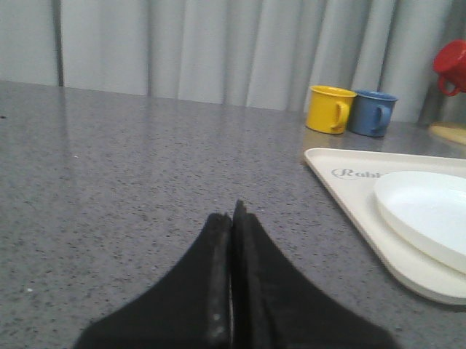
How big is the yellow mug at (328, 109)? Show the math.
Actual size ~ 6.9 cm
Edge pixels: (309, 107), (349, 112)
Size in the image = sqrt((349 - 309)**2 + (112 - 107)**2) = 40 px
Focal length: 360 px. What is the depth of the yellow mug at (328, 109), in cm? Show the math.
Depth = focal length * actual size / size in the image = 360 * 6.9 / 40 = 62.1 cm
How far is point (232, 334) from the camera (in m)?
0.080
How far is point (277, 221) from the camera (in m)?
0.310
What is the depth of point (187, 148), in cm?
44.8
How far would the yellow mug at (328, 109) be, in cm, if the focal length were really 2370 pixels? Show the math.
Depth = focal length * actual size / size in the image = 2370 * 6.9 / 40 = 408.8 cm
